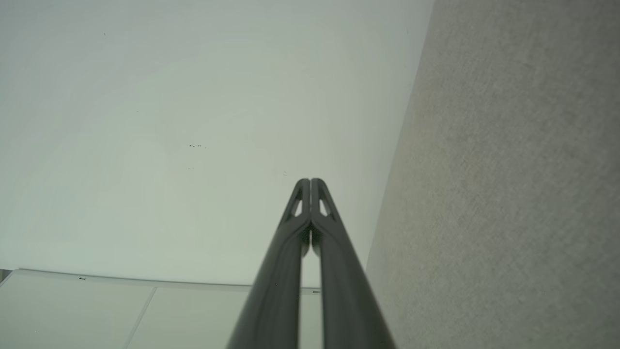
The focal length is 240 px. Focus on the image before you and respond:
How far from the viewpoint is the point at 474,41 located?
0.191m

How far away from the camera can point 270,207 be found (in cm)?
76.8

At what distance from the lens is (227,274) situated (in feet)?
2.972

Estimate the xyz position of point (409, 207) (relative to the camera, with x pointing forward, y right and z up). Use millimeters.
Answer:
(316, 135, -47)

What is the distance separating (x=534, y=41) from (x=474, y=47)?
58 millimetres

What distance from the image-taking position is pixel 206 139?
0.628 meters

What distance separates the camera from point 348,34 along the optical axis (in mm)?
482

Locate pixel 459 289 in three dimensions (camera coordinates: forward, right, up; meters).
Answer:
(0.208, 0.136, -0.105)

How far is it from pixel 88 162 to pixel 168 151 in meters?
0.264

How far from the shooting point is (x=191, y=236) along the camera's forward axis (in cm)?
84.0

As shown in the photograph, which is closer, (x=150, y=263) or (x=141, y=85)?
(x=141, y=85)

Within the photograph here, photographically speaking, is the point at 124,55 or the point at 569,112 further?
the point at 124,55

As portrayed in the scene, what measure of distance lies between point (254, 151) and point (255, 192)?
5.68 inches

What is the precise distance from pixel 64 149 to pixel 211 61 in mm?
539

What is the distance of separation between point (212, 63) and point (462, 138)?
20.28 inches

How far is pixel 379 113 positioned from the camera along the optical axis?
1.889 feet

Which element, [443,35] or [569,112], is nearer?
[569,112]

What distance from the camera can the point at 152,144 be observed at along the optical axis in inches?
25.25

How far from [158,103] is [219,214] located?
0.385 meters

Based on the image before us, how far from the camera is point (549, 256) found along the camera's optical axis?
12.9 cm

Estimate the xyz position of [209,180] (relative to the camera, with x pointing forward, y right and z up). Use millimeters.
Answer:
(706, -297, -23)

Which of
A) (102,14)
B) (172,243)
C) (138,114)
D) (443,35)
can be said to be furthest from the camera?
(172,243)

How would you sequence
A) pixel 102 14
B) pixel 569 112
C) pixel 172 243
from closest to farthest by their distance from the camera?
1. pixel 569 112
2. pixel 102 14
3. pixel 172 243
